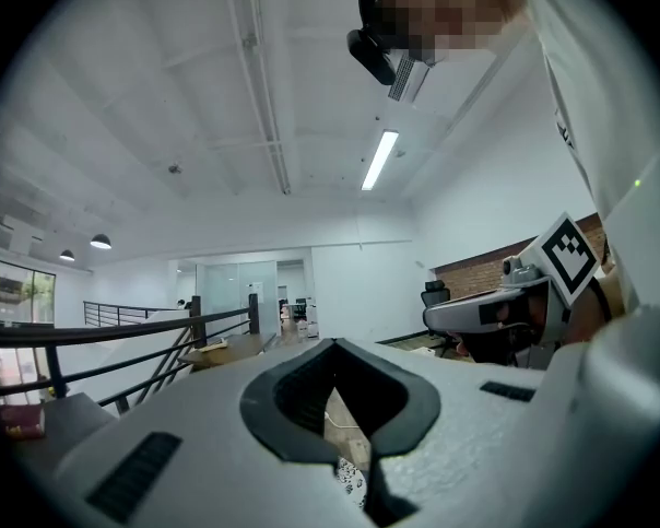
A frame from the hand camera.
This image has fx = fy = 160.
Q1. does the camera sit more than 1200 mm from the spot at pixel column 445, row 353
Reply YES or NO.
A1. YES

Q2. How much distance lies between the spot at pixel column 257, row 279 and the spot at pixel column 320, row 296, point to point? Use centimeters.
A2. Approximately 283.7 cm.

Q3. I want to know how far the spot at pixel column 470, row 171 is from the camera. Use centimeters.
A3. About 205.3 cm from the camera.

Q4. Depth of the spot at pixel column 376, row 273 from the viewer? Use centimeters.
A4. Roughly 358.1 cm from the viewpoint.

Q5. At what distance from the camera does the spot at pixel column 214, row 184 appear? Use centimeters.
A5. Around 311.7 cm.

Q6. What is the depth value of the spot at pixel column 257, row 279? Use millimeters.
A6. The depth is 5198 mm.

